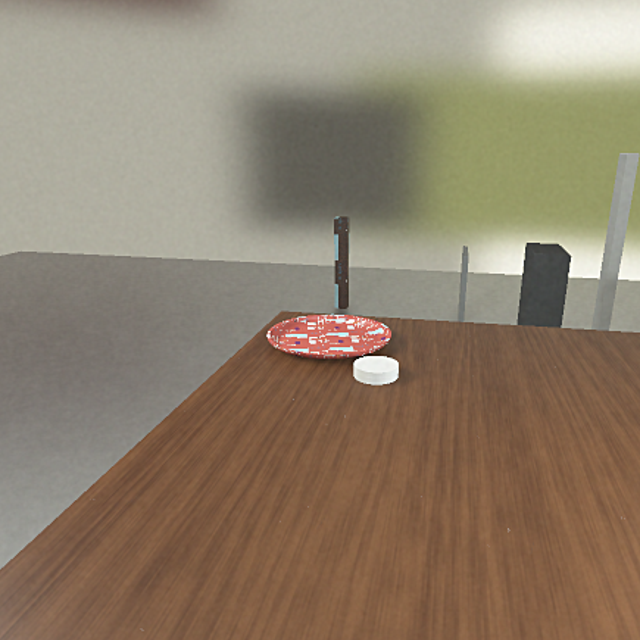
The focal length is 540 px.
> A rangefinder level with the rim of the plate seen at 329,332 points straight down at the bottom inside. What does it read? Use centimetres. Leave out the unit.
1.2
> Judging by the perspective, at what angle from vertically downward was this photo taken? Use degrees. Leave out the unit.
72
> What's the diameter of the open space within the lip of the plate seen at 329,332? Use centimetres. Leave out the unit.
18.2
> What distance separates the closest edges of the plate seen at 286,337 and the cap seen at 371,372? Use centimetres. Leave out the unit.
2.3
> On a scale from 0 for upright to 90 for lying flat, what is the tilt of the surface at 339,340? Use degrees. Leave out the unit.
90
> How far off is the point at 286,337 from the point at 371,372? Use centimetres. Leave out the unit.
21.2
